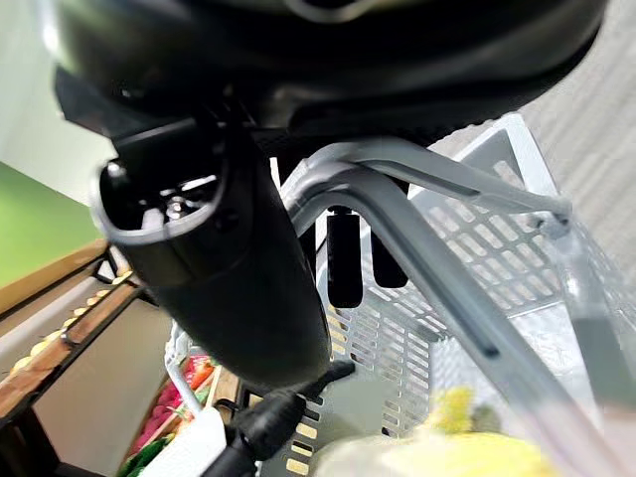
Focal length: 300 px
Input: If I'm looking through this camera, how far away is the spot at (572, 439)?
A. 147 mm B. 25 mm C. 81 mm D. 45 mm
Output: C. 81 mm
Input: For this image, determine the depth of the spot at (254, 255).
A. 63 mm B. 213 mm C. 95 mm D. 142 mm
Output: A. 63 mm
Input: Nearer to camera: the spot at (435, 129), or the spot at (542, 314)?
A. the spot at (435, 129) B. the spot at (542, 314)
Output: A. the spot at (435, 129)
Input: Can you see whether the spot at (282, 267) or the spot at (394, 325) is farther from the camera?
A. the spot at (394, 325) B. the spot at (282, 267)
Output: A. the spot at (394, 325)
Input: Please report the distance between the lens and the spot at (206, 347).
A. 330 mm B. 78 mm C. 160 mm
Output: B. 78 mm
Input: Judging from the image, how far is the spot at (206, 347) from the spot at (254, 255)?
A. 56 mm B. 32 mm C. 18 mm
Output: B. 32 mm
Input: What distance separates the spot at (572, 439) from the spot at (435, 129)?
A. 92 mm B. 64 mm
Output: A. 92 mm
